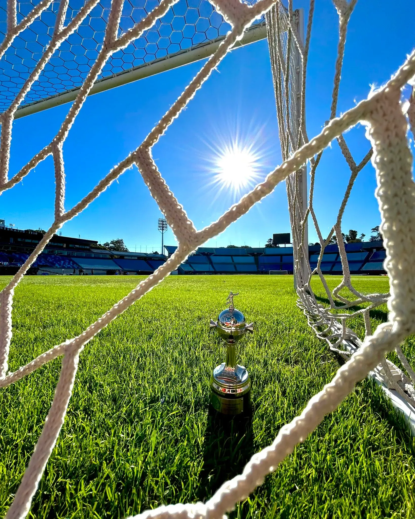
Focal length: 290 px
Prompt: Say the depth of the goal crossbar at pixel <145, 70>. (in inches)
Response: 129.0 in

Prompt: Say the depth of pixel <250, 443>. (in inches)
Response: 53.3 in

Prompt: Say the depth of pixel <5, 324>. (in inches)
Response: 55.8 in

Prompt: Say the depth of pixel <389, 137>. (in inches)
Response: 27.8 in

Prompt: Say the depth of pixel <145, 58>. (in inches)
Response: 125.3 in

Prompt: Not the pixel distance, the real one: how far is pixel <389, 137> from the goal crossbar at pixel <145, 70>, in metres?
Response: 3.361 m

